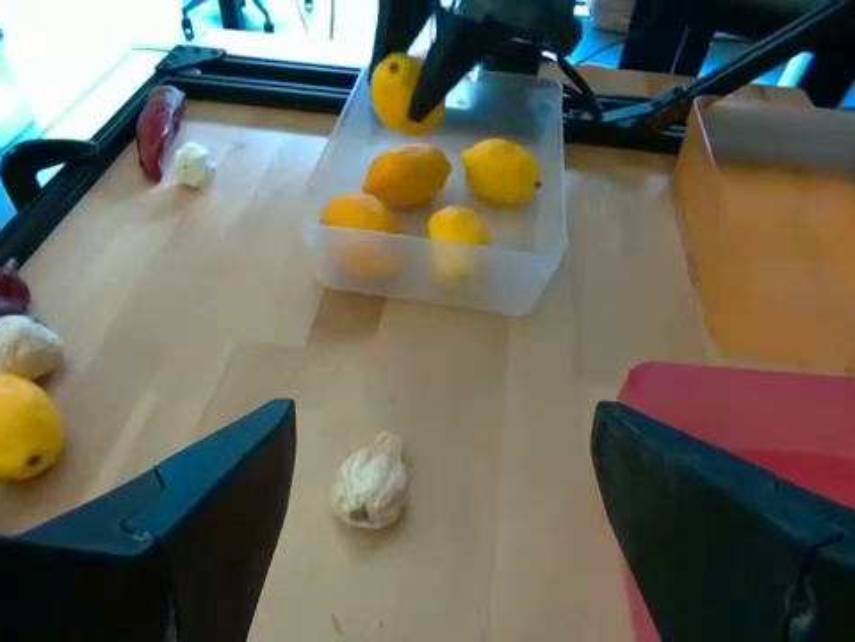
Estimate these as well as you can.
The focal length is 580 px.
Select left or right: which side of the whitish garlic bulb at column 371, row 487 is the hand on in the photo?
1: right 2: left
1
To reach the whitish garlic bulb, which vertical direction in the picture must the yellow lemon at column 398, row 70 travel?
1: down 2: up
1
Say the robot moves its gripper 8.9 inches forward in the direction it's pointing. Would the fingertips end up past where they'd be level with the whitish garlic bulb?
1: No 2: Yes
2
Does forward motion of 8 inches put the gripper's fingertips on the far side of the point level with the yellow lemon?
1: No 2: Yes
1
